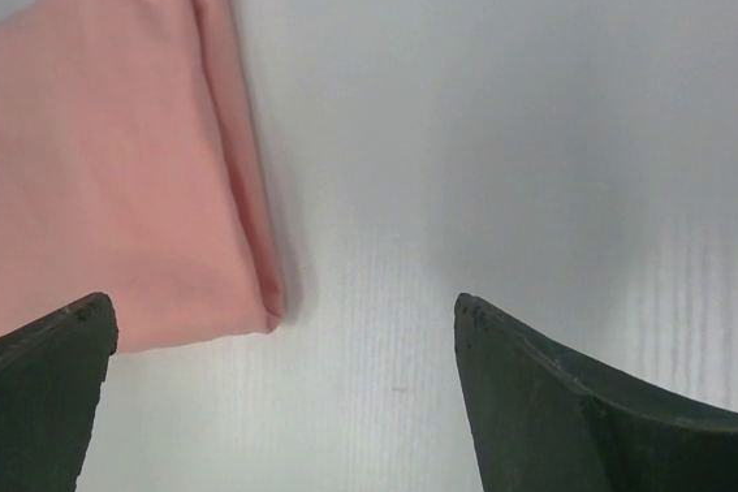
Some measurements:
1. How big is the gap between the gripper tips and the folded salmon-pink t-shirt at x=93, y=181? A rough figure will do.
around 208 mm
